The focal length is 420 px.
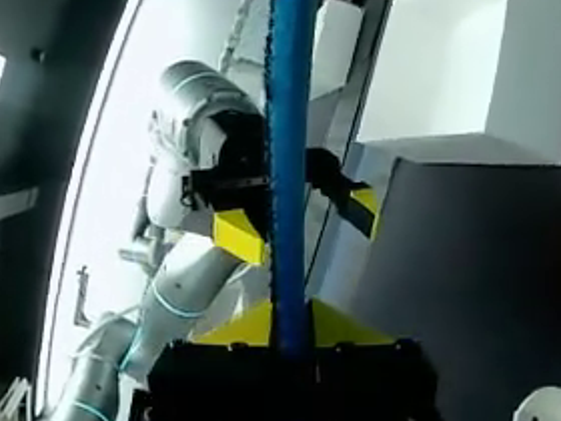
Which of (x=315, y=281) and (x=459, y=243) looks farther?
(x=315, y=281)

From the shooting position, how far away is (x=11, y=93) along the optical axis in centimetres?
367.7

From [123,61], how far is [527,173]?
4826 millimetres

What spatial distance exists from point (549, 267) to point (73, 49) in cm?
508.8

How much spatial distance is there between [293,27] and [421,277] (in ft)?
2.240

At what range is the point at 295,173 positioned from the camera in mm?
85

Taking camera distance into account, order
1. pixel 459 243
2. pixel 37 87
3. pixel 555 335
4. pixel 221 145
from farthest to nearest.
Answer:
1. pixel 37 87
2. pixel 459 243
3. pixel 555 335
4. pixel 221 145

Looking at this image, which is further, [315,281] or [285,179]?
[315,281]

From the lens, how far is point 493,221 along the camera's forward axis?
0.545m

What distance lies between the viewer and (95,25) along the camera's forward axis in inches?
167.01

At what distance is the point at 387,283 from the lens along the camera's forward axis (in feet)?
2.637

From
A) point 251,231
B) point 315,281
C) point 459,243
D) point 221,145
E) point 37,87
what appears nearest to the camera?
point 251,231

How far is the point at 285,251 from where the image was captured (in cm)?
9.2

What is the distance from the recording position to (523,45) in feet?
1.289

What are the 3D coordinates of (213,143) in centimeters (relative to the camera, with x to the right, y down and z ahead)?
(-5.8, -5.7, 35.4)

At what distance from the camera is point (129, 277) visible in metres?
4.762

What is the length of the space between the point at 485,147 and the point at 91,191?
15.831ft

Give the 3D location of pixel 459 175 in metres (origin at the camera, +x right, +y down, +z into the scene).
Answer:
(0.295, -0.052, 0.650)

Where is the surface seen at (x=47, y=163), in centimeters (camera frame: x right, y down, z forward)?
(-277.2, -46.9, 443.6)

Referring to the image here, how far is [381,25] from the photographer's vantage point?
3.999 ft

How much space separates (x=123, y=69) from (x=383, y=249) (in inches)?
177.04

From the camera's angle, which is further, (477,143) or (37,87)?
(37,87)

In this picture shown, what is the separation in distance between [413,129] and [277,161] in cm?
51.8
